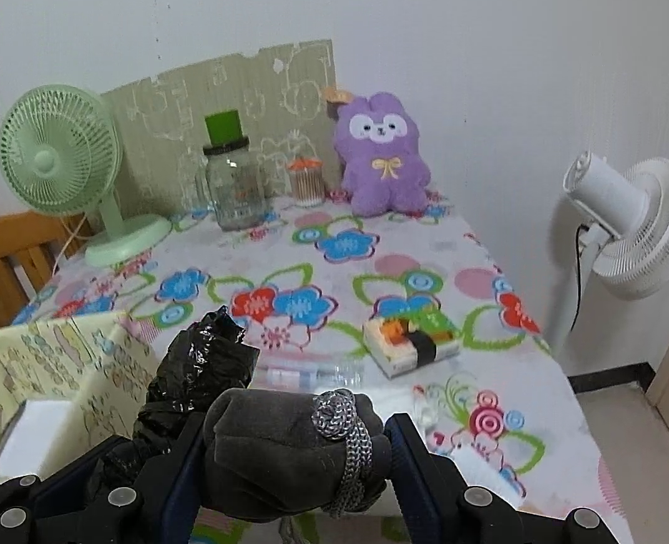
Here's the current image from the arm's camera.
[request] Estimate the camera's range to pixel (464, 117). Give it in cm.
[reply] about 65.5 centimetres
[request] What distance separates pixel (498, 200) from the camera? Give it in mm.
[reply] about 736 millimetres
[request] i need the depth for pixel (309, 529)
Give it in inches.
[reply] about 7.8 inches
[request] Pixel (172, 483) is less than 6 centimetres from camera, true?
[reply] nope
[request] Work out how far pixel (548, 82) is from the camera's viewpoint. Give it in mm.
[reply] about 607 millimetres
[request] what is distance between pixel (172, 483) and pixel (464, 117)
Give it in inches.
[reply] about 28.8 inches
